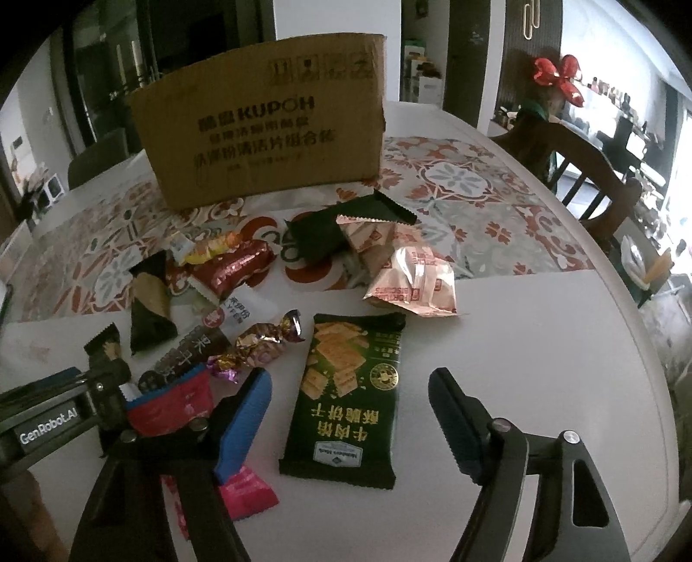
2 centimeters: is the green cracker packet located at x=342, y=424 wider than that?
yes
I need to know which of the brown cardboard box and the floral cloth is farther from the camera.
floral cloth
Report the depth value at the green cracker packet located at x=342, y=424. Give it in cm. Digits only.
10.7
